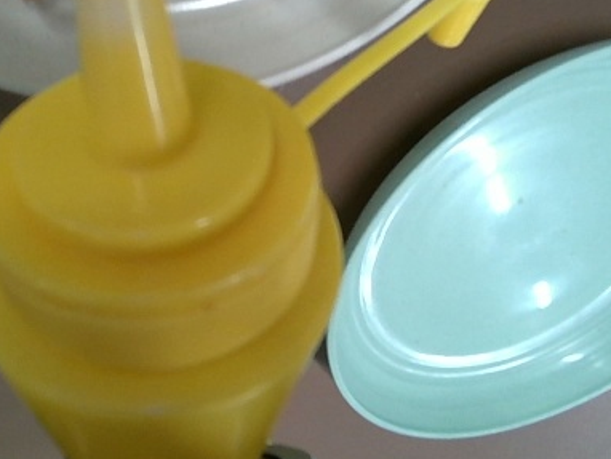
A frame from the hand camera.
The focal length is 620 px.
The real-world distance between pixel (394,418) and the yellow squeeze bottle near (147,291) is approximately 23.9cm.
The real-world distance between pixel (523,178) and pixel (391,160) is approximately 5.7cm.
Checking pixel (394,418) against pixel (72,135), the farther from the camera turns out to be pixel (394,418).
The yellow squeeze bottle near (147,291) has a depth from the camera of 6.9cm.
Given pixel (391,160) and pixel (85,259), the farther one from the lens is pixel (391,160).
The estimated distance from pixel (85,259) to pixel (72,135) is 1.7cm.
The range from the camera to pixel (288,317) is 8.1cm.
